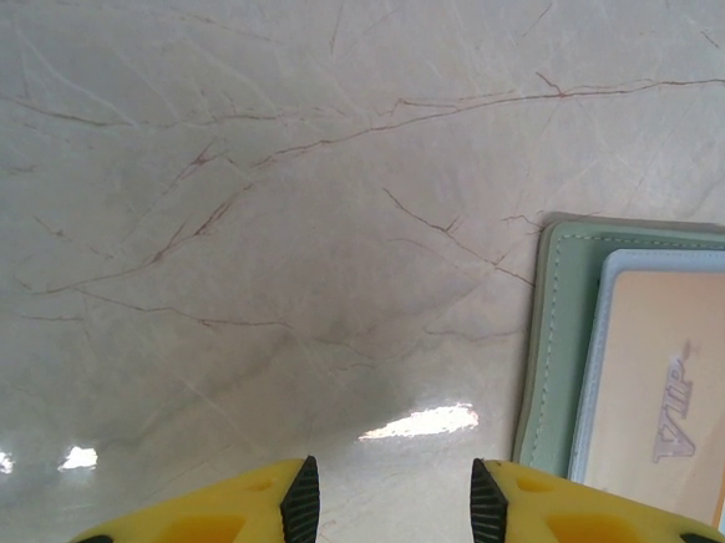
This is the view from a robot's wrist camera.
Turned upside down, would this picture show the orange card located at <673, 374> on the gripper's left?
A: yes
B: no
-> A: yes
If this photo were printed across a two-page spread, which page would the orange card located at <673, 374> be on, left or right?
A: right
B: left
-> A: right
